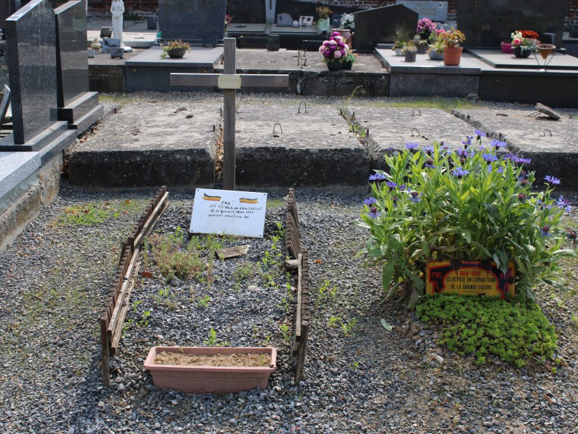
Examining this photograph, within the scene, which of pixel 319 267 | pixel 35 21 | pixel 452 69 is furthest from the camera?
pixel 452 69

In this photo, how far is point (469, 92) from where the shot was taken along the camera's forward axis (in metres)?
9.78

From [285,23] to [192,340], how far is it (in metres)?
14.9

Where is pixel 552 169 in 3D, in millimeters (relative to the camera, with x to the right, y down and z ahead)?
(2233, -402, 5776)

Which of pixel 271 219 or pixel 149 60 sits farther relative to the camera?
pixel 149 60

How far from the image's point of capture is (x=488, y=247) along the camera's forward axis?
353 centimetres

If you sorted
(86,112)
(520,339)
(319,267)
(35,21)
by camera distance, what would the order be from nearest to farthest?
1. (520,339)
2. (319,267)
3. (35,21)
4. (86,112)

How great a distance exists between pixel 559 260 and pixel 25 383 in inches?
129

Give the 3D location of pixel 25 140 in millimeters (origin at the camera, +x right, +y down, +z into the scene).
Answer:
(-1967, -573, 5042)

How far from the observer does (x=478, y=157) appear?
3713mm

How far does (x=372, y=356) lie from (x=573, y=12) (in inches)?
763

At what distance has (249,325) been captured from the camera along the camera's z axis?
343 cm

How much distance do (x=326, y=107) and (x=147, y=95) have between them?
306 centimetres

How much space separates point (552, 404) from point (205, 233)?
237 cm

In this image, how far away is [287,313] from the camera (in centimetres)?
352

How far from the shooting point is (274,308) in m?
3.59

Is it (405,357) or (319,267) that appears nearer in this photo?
(405,357)

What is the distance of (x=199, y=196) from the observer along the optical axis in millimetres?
4570

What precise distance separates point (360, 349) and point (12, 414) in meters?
1.63

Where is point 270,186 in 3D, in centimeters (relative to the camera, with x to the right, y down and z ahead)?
(-16, -26, 571)

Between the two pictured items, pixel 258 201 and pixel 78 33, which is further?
pixel 78 33

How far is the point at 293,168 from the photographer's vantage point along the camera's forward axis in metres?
5.67

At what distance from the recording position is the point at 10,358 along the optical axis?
3264mm
